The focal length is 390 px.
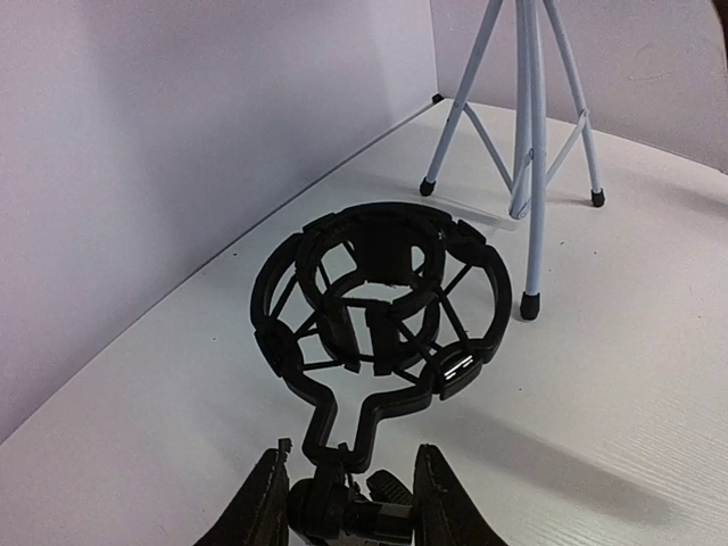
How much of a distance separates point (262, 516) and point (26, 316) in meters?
0.459

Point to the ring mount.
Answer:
(375, 341)

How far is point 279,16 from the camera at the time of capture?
1.559ft

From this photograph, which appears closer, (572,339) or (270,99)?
(572,339)

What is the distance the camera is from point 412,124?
73.1cm

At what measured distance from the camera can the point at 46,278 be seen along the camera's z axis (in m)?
0.353

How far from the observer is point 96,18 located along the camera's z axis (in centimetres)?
29.5

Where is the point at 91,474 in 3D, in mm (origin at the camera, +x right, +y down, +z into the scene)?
(-263, 209, 289)

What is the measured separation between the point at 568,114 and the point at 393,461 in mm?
765

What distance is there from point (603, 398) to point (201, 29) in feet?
1.943

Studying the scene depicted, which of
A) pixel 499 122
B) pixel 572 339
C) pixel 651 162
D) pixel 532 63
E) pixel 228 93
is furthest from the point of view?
pixel 499 122

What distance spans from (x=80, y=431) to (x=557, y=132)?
0.868m

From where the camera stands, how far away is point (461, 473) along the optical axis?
0.849 feet

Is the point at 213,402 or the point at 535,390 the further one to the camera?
the point at 213,402

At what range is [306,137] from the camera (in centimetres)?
60.3

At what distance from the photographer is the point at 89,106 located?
334 millimetres

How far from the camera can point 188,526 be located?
0.252 meters

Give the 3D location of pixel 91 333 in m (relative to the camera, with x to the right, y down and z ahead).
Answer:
(-0.338, 0.087, 0.419)
